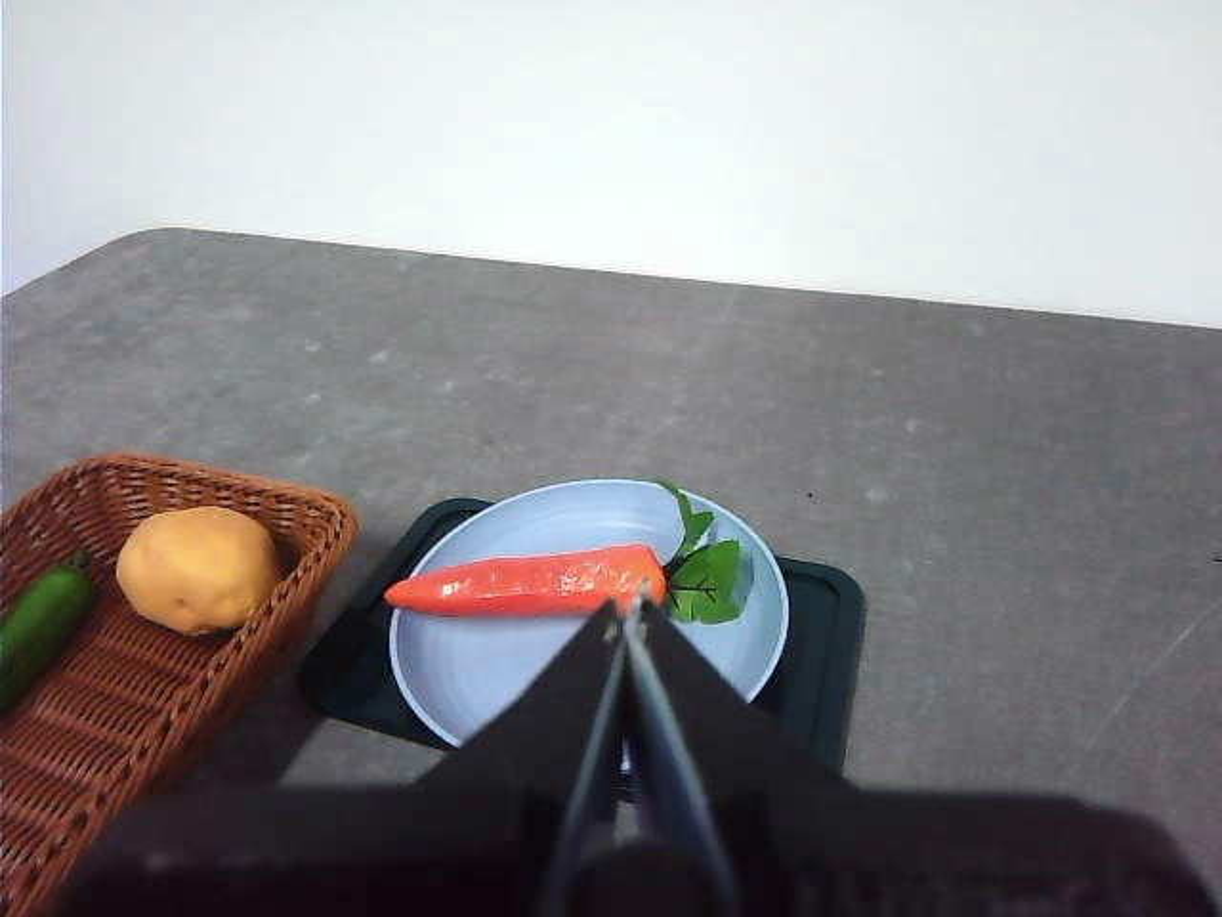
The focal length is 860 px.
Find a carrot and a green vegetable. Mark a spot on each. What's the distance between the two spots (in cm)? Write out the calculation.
Carrot: at (548, 583), depth ≈ 42.9 cm
Green vegetable: at (44, 616), depth ≈ 43.2 cm
Gap in the image plane ≈ 25.3 cm
Depth gap = 43.2 - 42.9 = 0.3 cm
Straight-line distance = √(gap in the image plane² + depth gap²) = √(25.3² + 0.3²) = 25.3 cm
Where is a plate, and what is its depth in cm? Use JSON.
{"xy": [461, 667], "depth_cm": 43.1}
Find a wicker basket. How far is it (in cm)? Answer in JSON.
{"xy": [138, 696], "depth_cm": 42.4}
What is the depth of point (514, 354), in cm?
70.7
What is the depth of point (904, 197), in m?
0.710
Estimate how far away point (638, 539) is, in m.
0.495
